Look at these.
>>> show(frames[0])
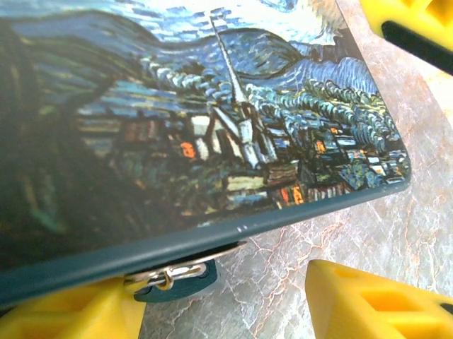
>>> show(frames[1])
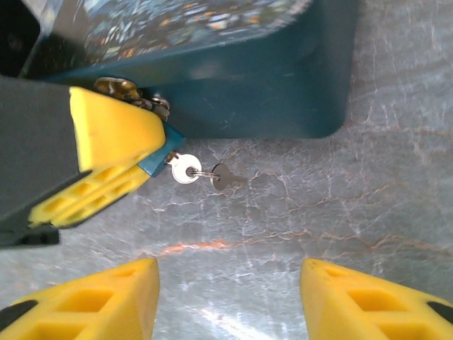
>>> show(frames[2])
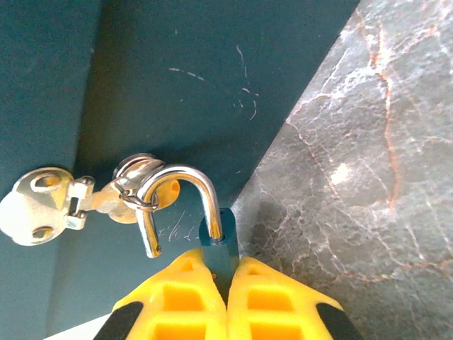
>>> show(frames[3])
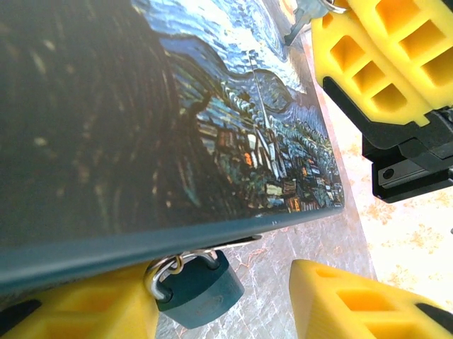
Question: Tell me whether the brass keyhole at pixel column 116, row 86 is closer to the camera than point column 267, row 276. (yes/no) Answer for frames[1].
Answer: yes

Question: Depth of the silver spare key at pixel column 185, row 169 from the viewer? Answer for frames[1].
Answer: 13.1 centimetres

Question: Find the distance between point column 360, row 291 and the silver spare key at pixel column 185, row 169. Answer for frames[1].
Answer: 8.7 centimetres

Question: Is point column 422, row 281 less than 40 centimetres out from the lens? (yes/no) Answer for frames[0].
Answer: yes

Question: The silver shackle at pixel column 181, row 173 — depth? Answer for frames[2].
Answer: 6.8 centimetres

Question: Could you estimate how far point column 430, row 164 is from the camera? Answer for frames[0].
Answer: 32.9 centimetres

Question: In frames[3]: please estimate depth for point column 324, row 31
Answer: 9.9 centimetres

